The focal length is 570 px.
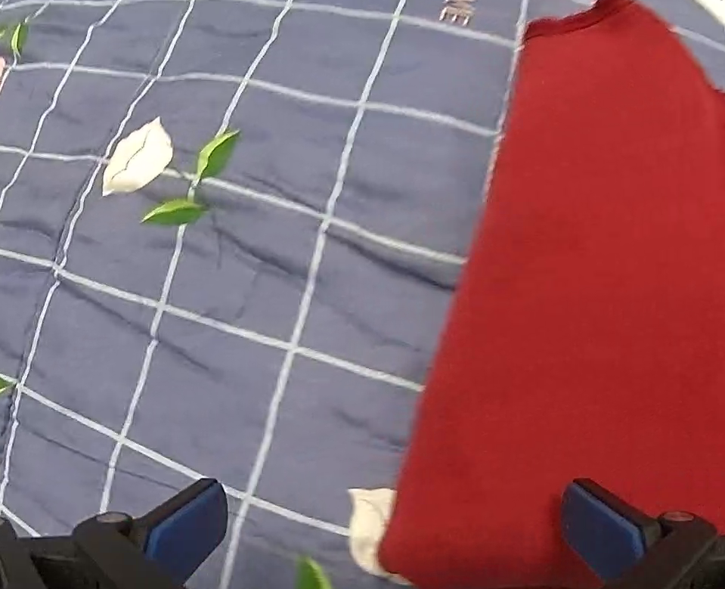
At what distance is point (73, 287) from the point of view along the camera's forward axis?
268 mm

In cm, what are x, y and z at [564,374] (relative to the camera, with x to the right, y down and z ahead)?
(7.1, 2.7, 18.7)

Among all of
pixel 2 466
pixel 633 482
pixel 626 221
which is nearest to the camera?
pixel 633 482

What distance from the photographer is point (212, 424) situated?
24.1cm

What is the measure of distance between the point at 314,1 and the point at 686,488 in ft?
1.062

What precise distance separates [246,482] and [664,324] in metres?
0.185

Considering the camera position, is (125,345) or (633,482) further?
(125,345)

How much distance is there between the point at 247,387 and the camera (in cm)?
24.4

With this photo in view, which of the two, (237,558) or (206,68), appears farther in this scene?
(206,68)

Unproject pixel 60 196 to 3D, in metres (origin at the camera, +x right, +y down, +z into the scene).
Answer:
(-0.174, -0.059, 0.287)

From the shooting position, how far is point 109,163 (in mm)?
289

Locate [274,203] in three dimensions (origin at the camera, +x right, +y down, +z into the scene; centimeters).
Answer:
(-4.2, -4.5, 26.8)

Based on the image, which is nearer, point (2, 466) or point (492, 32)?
point (2, 466)

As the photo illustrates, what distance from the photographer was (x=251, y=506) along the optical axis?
0.738 feet

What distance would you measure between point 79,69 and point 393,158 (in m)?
0.227

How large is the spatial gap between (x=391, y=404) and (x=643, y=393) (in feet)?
0.344

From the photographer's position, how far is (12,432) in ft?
0.818

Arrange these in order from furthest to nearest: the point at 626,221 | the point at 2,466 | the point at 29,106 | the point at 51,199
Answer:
the point at 29,106
the point at 51,199
the point at 2,466
the point at 626,221

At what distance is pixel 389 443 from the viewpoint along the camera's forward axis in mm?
231

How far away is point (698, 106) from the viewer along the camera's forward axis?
22.6 centimetres

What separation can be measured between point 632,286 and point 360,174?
13.7 centimetres

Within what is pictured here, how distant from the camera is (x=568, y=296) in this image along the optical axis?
0.198m

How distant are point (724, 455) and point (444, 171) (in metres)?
0.178
